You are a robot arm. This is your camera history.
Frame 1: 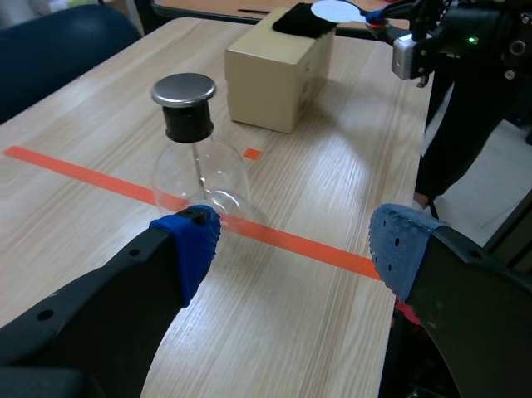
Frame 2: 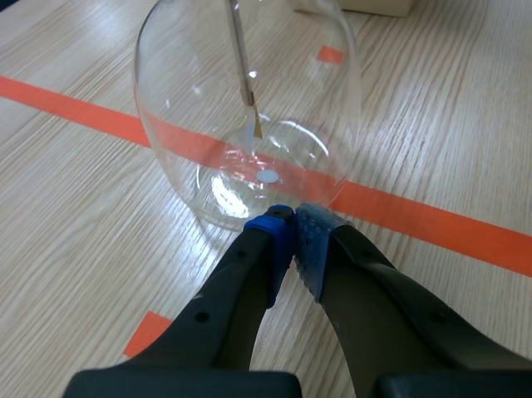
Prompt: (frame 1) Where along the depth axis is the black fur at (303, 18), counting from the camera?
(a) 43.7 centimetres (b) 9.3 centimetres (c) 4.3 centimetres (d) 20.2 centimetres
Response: a

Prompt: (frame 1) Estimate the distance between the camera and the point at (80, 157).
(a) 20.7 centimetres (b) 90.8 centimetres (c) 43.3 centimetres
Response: c

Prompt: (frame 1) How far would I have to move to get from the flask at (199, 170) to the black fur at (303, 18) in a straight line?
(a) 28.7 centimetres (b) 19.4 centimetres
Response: a

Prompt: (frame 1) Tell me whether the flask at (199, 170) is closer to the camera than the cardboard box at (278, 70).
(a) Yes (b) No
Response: a

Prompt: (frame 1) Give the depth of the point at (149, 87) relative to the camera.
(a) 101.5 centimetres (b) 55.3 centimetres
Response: b

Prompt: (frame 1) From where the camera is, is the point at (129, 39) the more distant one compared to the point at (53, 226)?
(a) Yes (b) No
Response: a

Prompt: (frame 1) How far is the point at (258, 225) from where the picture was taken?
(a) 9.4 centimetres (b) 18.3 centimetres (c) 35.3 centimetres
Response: c

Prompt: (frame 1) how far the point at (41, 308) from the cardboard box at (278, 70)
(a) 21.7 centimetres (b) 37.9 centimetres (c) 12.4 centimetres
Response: b

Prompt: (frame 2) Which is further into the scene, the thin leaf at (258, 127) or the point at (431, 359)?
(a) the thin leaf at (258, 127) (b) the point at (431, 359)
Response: a

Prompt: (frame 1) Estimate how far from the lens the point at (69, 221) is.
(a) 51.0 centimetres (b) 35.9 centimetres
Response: b

